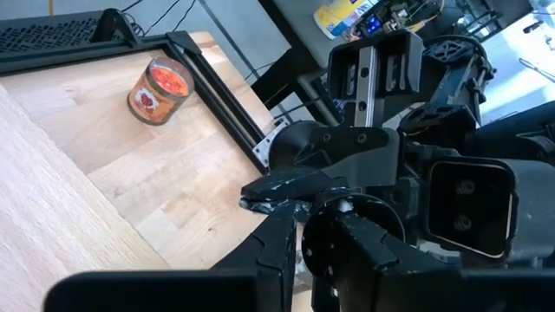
Operator: Range to the orange-filled jar, in cm?
Robot: 42.1
Operator: Give me a length estimate for the orange-filled jar. Answer in cm.
Robot: 11.3
Operator: Q: distance between the orange-filled jar at <162, 89> and the black frame rail at <28, 61>, in cm?
Robot: 16.8
